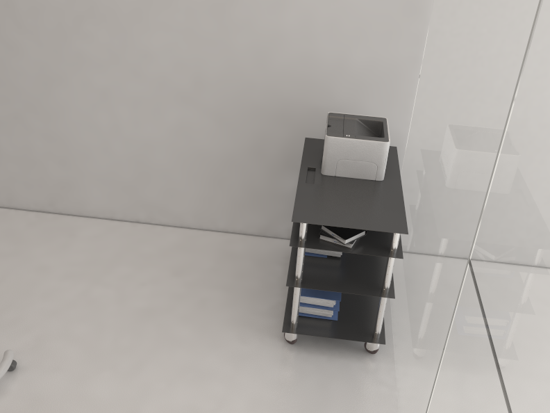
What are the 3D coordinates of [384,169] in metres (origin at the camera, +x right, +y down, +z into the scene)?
(0.60, -0.20, 3.37)

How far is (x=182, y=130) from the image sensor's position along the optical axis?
4.03 meters

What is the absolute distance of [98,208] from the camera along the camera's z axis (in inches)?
174

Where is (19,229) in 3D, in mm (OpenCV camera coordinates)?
(-1779, 157, 4295)

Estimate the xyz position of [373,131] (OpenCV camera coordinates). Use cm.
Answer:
(57, -43, 357)

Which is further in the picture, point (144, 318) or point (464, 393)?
point (144, 318)

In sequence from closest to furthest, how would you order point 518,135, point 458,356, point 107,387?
point 518,135, point 458,356, point 107,387

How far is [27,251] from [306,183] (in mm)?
2002

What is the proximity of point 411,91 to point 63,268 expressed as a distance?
2450mm

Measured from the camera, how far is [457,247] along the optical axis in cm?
225

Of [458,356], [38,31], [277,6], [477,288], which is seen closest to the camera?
[477,288]

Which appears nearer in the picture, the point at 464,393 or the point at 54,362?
the point at 464,393

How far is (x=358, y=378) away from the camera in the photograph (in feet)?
10.8

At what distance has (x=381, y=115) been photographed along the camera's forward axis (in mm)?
3830

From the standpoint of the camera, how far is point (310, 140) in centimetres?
380

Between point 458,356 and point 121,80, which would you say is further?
point 121,80

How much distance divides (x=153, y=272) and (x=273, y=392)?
123 centimetres

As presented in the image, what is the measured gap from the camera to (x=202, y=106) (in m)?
3.93

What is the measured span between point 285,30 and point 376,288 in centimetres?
159

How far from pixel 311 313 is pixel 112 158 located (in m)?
1.77

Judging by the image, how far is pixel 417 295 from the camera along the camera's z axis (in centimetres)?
294

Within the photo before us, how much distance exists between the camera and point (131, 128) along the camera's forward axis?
4.07 metres

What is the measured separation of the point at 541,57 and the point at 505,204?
41 centimetres
